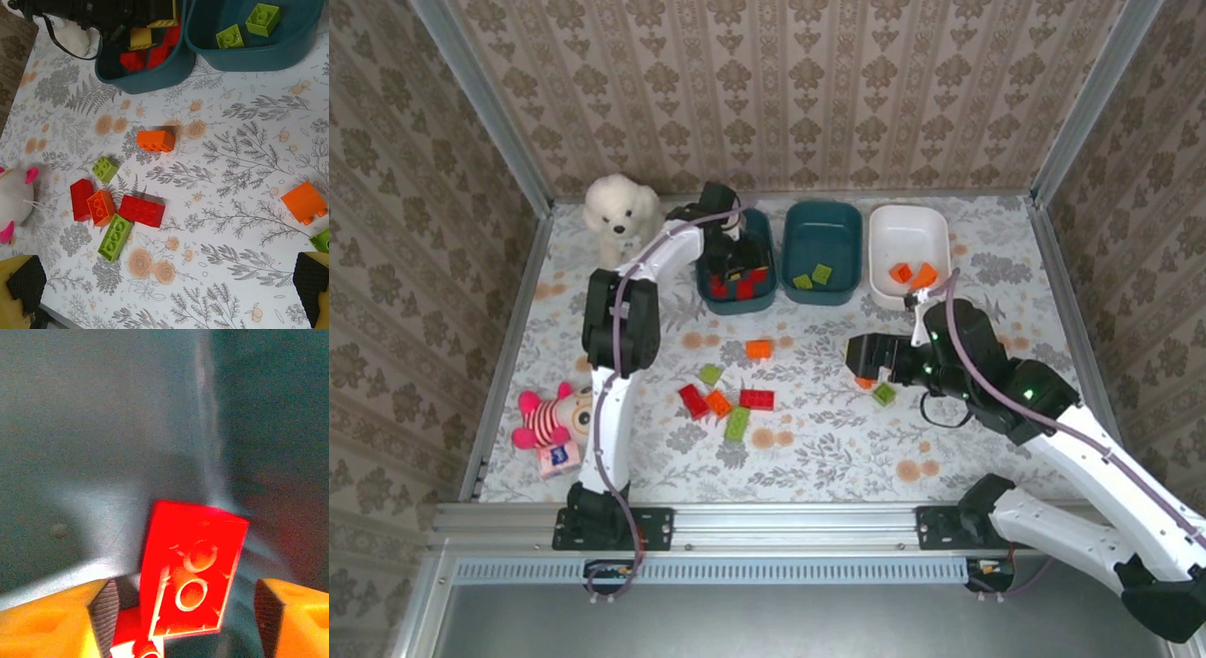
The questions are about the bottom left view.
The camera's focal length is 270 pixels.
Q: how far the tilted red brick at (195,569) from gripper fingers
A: 0.8 cm.
